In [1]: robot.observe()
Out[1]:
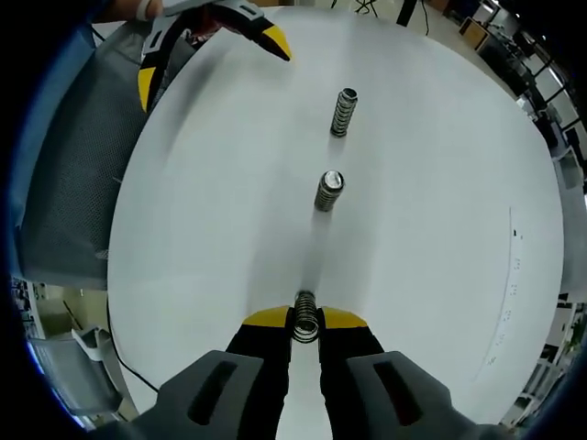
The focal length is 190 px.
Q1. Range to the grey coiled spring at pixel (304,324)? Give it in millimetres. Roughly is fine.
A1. 102mm

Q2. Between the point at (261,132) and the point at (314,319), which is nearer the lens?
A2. The point at (314,319)

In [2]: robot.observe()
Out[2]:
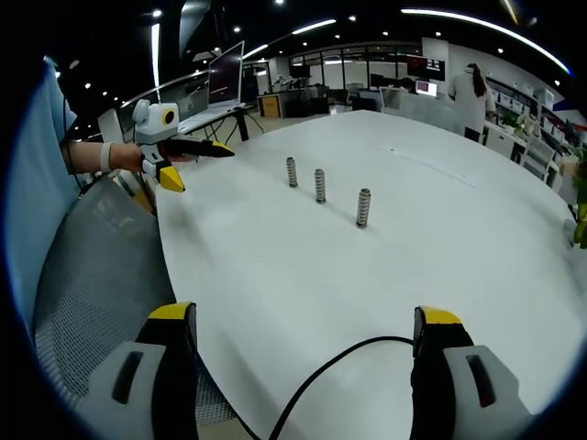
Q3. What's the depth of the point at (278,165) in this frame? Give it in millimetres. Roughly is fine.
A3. 454mm

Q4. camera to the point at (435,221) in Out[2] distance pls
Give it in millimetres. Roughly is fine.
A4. 256mm

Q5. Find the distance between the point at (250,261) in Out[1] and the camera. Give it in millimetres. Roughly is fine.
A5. 159mm

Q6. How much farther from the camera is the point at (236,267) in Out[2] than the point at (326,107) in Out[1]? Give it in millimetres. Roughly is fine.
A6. 56mm

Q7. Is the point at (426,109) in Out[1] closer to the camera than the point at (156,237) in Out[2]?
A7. Yes

